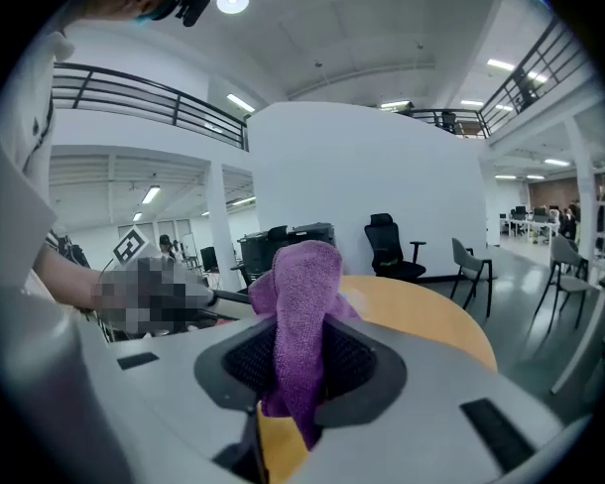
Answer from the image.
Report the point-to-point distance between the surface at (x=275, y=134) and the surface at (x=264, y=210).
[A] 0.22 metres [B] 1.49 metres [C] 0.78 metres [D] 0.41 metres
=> B
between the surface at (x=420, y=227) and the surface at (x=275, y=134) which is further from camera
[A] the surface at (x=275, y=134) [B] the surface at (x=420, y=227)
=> A
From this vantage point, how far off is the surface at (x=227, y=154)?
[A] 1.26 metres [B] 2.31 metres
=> B
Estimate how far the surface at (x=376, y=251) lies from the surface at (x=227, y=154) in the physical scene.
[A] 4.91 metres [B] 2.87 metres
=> B
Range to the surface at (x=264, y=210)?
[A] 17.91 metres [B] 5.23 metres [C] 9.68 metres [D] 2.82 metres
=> D
